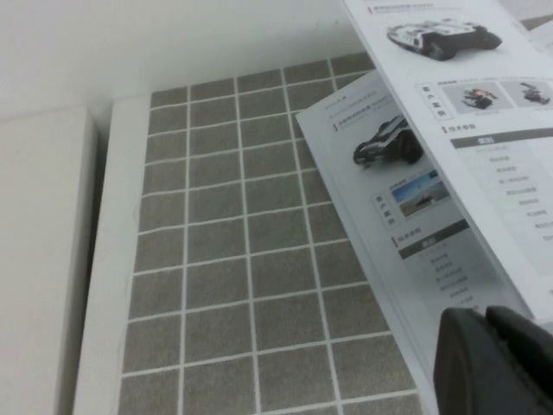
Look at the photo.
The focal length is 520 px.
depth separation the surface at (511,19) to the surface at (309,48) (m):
0.111
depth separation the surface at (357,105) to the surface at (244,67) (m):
0.087
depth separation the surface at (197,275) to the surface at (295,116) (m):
0.108
